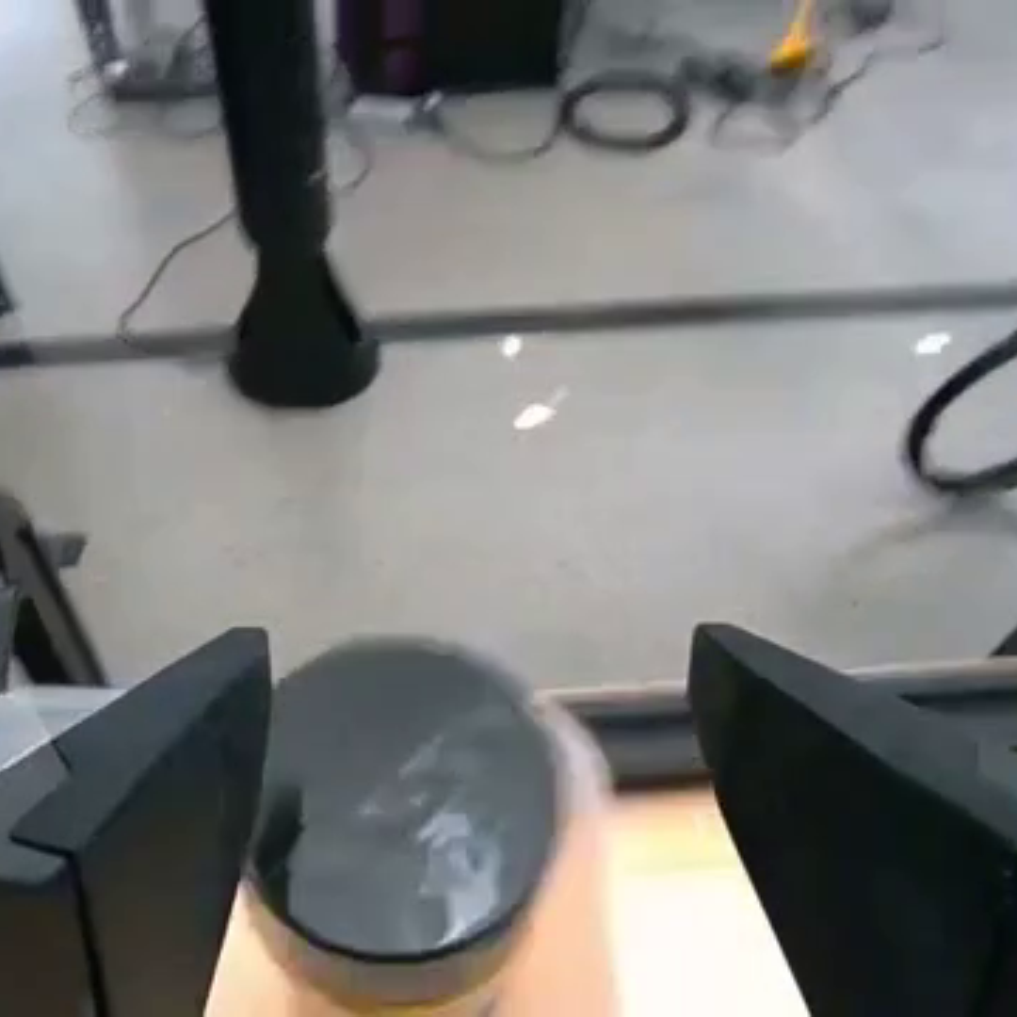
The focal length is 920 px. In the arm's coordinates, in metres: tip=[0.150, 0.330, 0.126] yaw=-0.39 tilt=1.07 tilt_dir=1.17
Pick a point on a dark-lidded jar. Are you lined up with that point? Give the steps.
Dark-lidded jar: pixel (405, 820)
Going straight down, the gripper lands at: (443, 823)
Offset right in the image ≈ -0.006 m
Offset up in the image ≈ 0.000 m
Image right, in the arm's axes = (cos(yaw), sin(yaw)) = (cos(-0.39), sin(-0.39)) = (0.925, -0.380)
Image up, in the arm's axes = (-sin(yaw), cos(yaw)) = (0.380, 0.925)
Move = offset right × image right + offset up × image up = -0.006 × (0.925, -0.380) + 0.000 × (0.380, 0.925) = (-0.006, 0.002) m
New position = tip + move = (0.150, 0.330) + (-0.006, 0.002) = (0.144, 0.332) m
Distance to move = √((-0.006)² + 0.002²) = 0.006 m
Lined up (within 0.02 m)? 0.006 < 0.02, so yes
